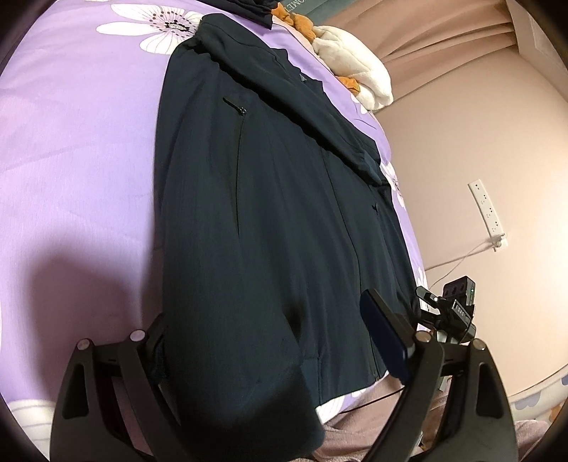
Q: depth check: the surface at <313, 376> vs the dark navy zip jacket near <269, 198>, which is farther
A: Of the surface at <313, 376> and the dark navy zip jacket near <269, 198>, the one sitting further away is the dark navy zip jacket near <269, 198>.
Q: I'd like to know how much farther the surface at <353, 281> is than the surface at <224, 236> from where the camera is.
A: Compared with the surface at <224, 236>, the surface at <353, 281> is farther from the lens by 10.0 cm.
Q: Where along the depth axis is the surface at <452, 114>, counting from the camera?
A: The camera sees the surface at <452, 114> at a depth of 101.3 cm.
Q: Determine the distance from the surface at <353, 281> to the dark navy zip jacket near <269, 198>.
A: The Euclidean distance from the surface at <353, 281> to the dark navy zip jacket near <269, 198> measures 12.3 cm.
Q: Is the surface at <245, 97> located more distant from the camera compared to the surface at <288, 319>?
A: yep
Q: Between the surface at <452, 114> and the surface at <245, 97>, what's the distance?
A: The 3D distance between the surface at <452, 114> and the surface at <245, 97> comes to 161.2 cm.
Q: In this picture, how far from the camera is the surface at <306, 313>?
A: In this image, the depth of the surface at <306, 313> is roughly 15.0 cm.
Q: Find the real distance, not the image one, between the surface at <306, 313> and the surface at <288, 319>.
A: distance from the surface at <306, 313> to the surface at <288, 319> is roughly 2.0 cm
